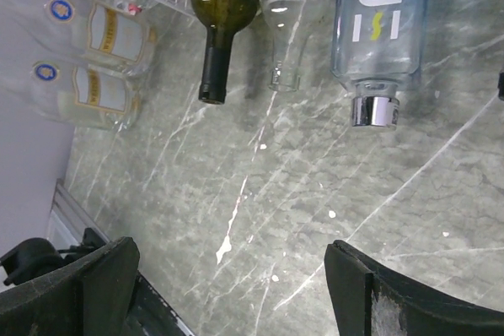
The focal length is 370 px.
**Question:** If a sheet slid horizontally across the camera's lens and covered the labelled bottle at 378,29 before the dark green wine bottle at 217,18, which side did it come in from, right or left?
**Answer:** right

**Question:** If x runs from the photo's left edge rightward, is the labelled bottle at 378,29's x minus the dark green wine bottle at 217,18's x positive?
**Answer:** yes

